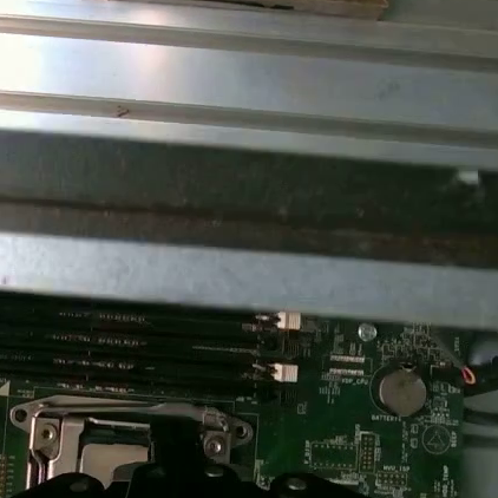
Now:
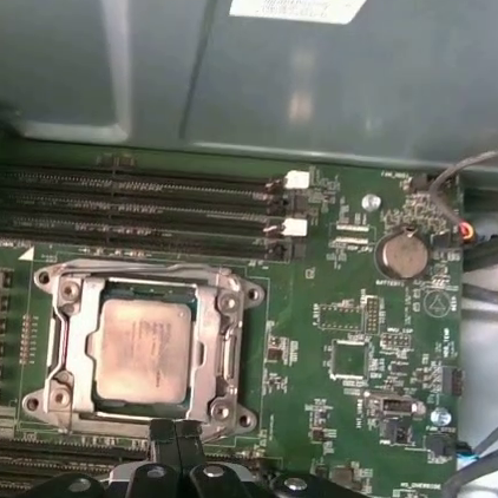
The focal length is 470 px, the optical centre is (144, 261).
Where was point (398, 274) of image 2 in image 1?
[394, 413]
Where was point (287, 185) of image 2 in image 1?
[278, 324]
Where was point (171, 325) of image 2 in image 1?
hidden
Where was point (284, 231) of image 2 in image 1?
[275, 374]
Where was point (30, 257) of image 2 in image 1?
[5, 393]
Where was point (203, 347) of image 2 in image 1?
hidden
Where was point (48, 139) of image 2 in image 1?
hidden
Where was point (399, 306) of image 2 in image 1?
[396, 443]
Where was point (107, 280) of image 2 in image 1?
[87, 420]
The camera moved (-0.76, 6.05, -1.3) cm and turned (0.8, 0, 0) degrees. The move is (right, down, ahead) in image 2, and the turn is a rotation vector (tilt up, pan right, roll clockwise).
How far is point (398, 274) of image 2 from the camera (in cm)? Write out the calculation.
Same point in image 1: (394, 413)
Lens distortion: small
With the camera's turn undone = (394, 413) rotated by (-0.8, 0, 0) degrees = (395, 420)
Parallax in y = 420 - 274 = 146 px
Pixels from centre = 420 - 261 = 159 px
Depth = (focal length * move down - pixels from centre * move ahead) / parallax = (470 * 6.05 - 159 * (-1.3)) / 146 = (2843.5 - (-206.7)) / 146 = 3050.2 / 146 = 20.9 cm
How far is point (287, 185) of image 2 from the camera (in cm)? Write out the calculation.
Same point in image 1: (278, 324)
Lens distortion: small
With the camera's turn undone = (278, 324) rotated by (-0.8, 0, 0) degrees = (278, 331)
Parallax in y = 331 - 185 = 146 px
Pixels from centre = 331 - 261 = 70 px
Depth = (focal length * move down - pixels from centre * move ahead) / parallax = (470 * 6.05 - 70 * (-1.3)) / 146 = (2843.5 - (-91)) / 146 = 2934.5 / 146 = 20.1 cm
